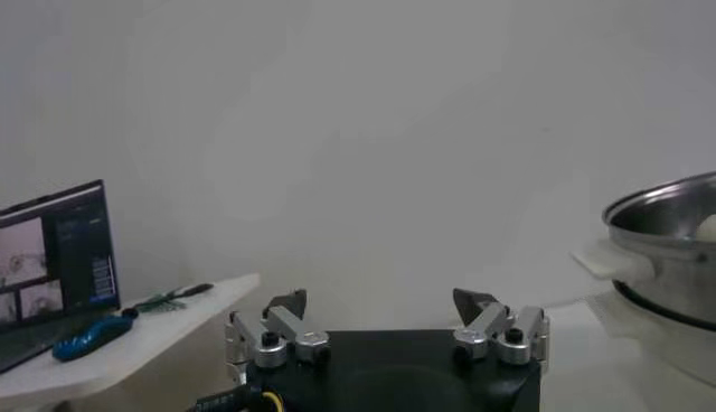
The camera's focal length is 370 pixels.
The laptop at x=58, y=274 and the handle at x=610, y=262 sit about 35.4 inches from each other.
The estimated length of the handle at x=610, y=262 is 2.8 inches.
